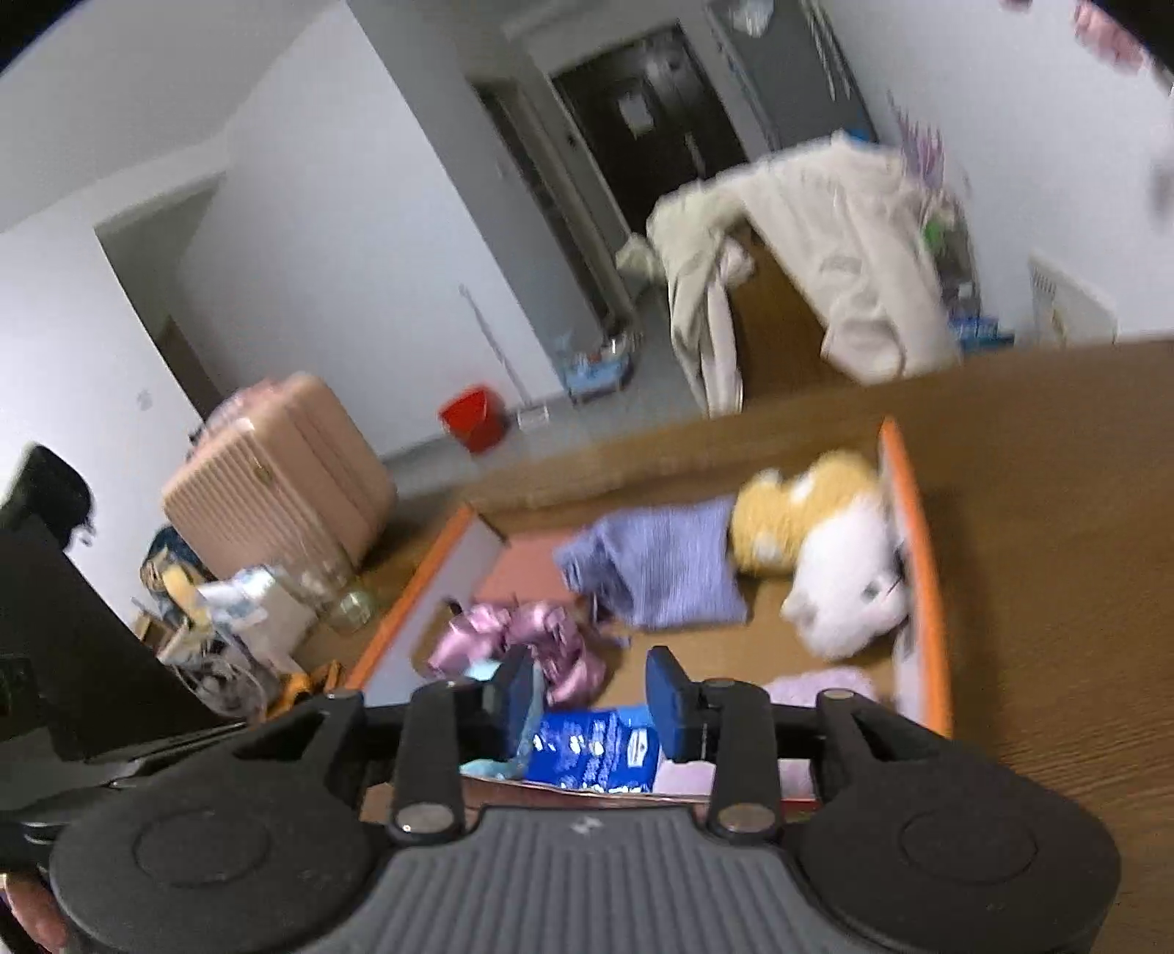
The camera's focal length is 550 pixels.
Q: In camera terms, the target is the pink suitcase at x=287, y=488: what left/right, up/down and forward/back move should the shiny pink satin cloth at x=486, y=630 make to get there?
1: right: 26.9 cm; down: 11.3 cm; forward: 18.8 cm
2: right: 26.9 cm; up: 11.3 cm; forward: 18.8 cm
3: left: 26.9 cm; up: 11.3 cm; forward: 18.8 cm
4: left: 26.9 cm; down: 11.3 cm; forward: 18.8 cm
A: 3
Q: On the screen, to get to the red bucket at x=475, y=419, which vertical direction does the shiny pink satin cloth at x=486, y=630 need to take?
1: down
2: up
A: 2
Q: To get to the red bucket at x=475, y=419, which way along the depth axis does the shiny pink satin cloth at x=486, y=630 move, closer to the camera or farther from it?
1: closer
2: farther
A: 2
Q: Does the red bucket at x=475, y=419 measure less than 40 cm in width?
1: Yes
2: No
A: 1
